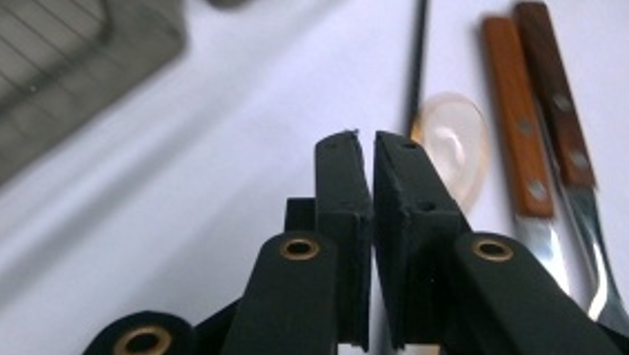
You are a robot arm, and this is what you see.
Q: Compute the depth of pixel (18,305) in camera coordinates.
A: 14.4 cm
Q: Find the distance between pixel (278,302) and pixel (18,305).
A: 11.8 cm
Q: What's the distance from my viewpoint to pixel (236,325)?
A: 5.8 cm
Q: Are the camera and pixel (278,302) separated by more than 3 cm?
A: Yes
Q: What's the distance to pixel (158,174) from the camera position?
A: 16.8 cm
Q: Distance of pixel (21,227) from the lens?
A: 15.5 cm
